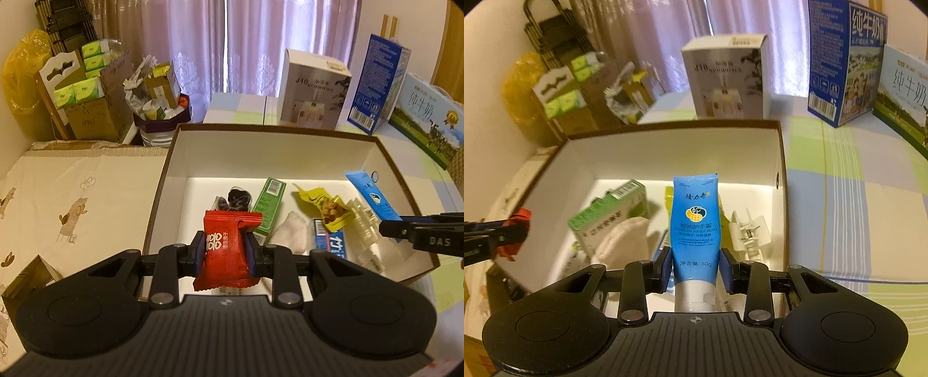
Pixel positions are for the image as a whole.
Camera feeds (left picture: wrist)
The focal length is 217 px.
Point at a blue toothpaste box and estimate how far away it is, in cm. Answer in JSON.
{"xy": [330, 240], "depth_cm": 26.8}
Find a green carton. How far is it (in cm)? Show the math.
Pixel: (268, 207)
Edge pixels: (253, 206), (278, 215)
Size in pixels = sqrt((278 - 253)^2 + (215 - 206)^2) = 27 px
Actual size: about 3.1 cm
Depth = focal length * actual size / size in pixels = 217 * 3.1 / 27 = 24.9 cm
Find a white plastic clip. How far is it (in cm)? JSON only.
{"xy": [366, 223], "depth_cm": 28.3}
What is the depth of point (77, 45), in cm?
99.9
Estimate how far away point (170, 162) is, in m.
0.260
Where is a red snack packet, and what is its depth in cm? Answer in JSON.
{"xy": [227, 246], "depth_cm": 12.6}
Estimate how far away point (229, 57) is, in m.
1.230
